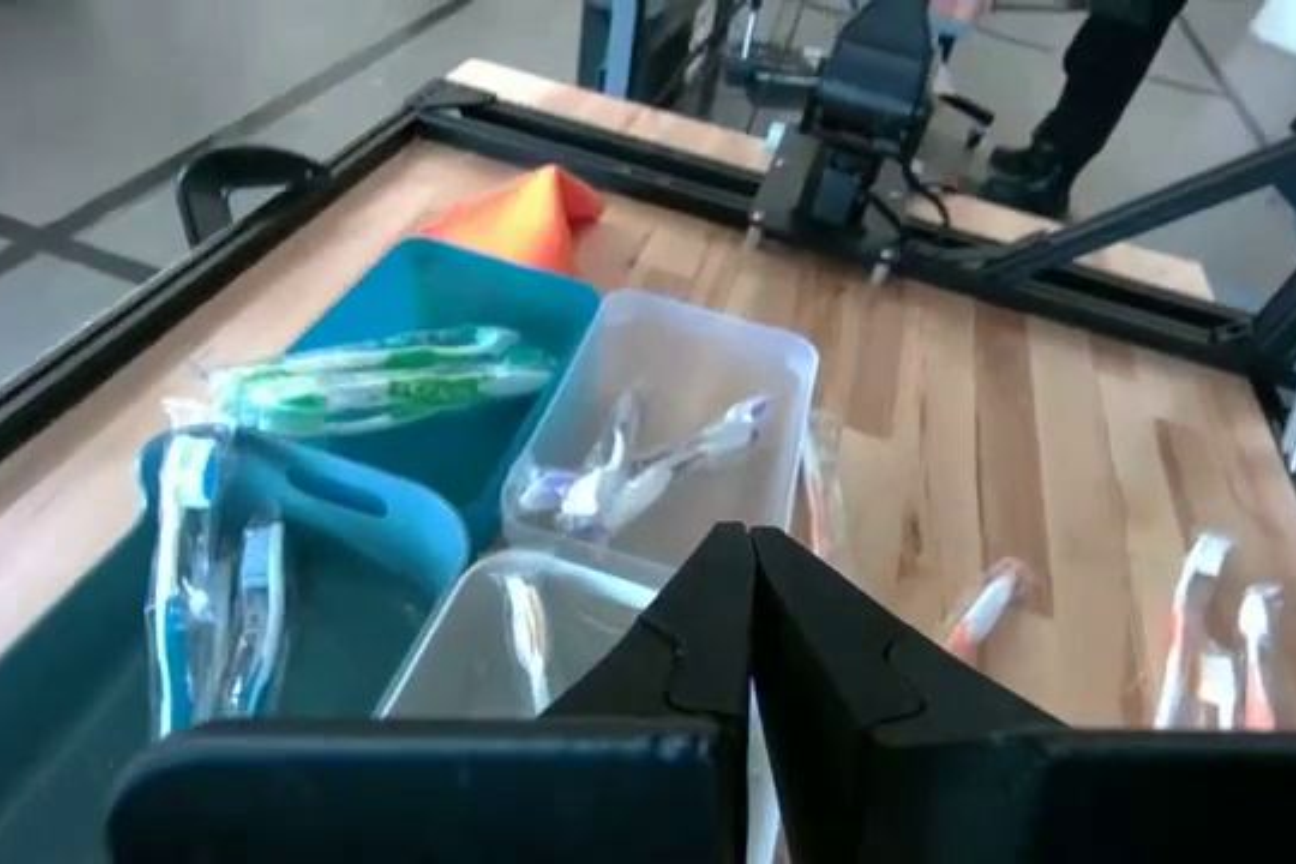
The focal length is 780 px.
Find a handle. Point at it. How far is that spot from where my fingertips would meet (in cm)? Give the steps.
Where the fingertips would meet: at (746, 574), depth ≈ 11.0 cm
Handle: at (250, 166), depth ≈ 53.7 cm
Forward = object depth - fingertip depth = 53.7 - 11.0 = 42.7 cm
Right of the fingertips ≈ -30.5 cm
Down from the fingertips ≈ -20.8 cm
Straight-line distance = √(forward² + right² + down²) = √(42.7² + (-30.5)² + (-20.8)²) = 56.4 cm
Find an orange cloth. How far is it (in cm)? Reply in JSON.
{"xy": [517, 219], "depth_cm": 50.1}
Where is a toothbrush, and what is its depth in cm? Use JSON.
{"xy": [1206, 560], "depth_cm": 45.6}
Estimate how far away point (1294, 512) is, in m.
0.51
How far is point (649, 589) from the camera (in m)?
0.30
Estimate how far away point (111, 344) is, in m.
0.43
